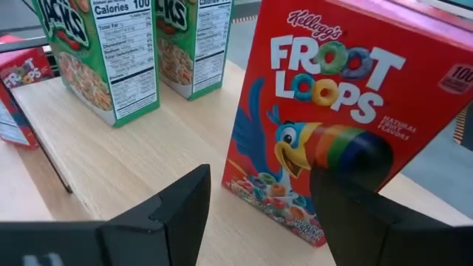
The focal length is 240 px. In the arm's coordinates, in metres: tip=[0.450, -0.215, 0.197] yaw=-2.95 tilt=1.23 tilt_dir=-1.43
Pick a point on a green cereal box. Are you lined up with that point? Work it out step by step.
Green cereal box: pixel (99, 30)
Where the gripper would land if lowered straight down: (246, 229)
Error right in the image ≈ -0.093 m
Error up in the image ≈ 0.064 m
Image right, in the arm's axes = (cos(yaw), sin(yaw)) = (cos(-2.95), sin(-2.95)) = (-0.982, -0.190)
Image up, in the arm's axes = (-sin(yaw), cos(yaw)) = (0.190, -0.982)
Move = error right × image right + error up × image up = -0.093 × (-0.982, -0.190) + 0.064 × (0.190, -0.982) = (0.103, -0.045) m
Goal = tip + move = (0.450, -0.215) + (0.103, -0.045) = (0.553, -0.260) m
Distance to move = √(0.103² + (-0.045)²) = 0.112 m
Lined up (within 0.02 m)? 0.112 ≥ 0.02, so no
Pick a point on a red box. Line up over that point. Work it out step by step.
Red box: pixel (25, 69)
Where the gripper would land if lowered straight down: (246, 229)
Error right in the image ≈ -0.254 m
Error up in the image ≈ 0.188 m
Image right, in the arm's axes = (cos(yaw), sin(yaw)) = (cos(-2.95), sin(-2.95)) = (-0.982, -0.190)
Image up, in the arm's axes = (-sin(yaw), cos(yaw)) = (0.190, -0.982)
Move = error right × image right + error up × image up = -0.254 × (-0.982, -0.190) + 0.188 × (0.190, -0.982) = (0.285, -0.136) m
Goal = tip + move = (0.450, -0.215) + (0.285, -0.136) = (0.735, -0.351) m
Distance to move = √(0.285² + (-0.136)²) = 0.316 m
Lined up already (within 0.02 m)? 0.316 ≥ 0.02, so no
